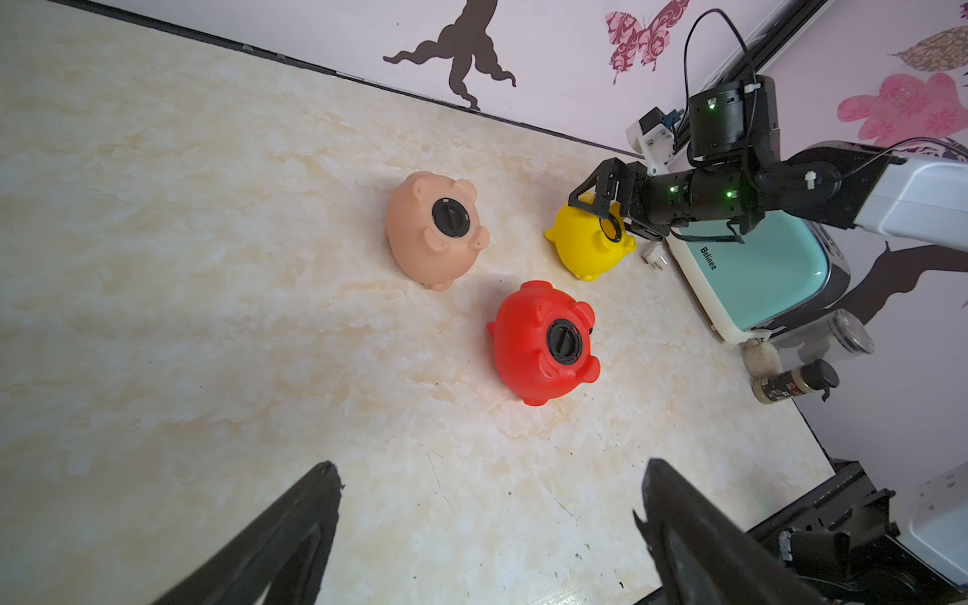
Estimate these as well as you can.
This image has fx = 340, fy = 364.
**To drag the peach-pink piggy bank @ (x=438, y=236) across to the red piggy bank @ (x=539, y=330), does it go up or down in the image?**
down

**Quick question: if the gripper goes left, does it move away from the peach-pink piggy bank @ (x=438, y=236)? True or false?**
false

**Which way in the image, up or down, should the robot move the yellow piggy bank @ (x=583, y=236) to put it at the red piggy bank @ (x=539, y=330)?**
down

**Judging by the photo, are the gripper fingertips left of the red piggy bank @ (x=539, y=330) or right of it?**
left

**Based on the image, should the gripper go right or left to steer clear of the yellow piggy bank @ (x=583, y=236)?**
left

